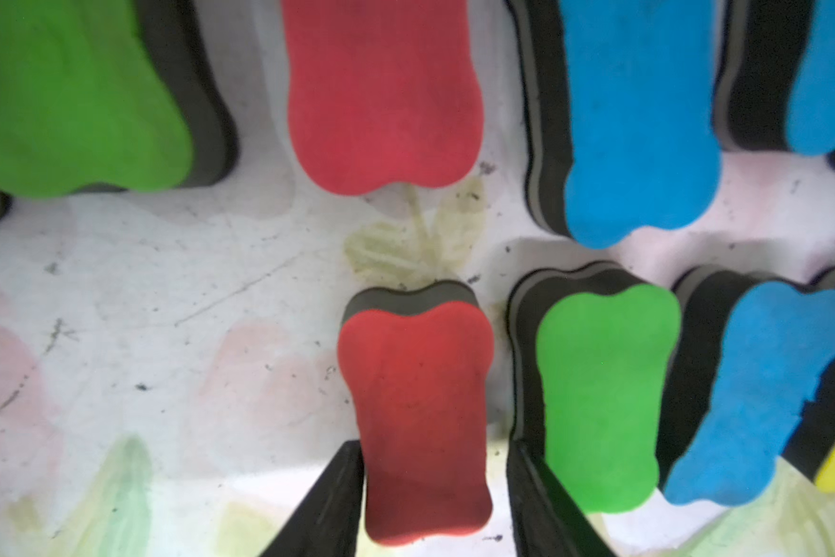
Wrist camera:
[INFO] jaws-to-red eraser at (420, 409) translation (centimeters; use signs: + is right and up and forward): [-0.4, +2.2, -0.3]
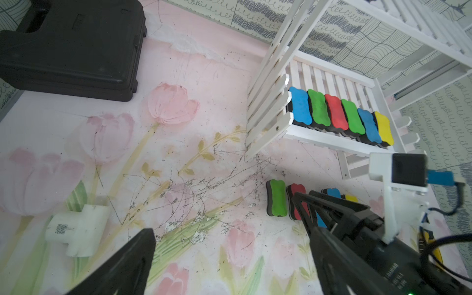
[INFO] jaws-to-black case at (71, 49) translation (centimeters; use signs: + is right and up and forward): [-28.0, +9.6, +26.4]
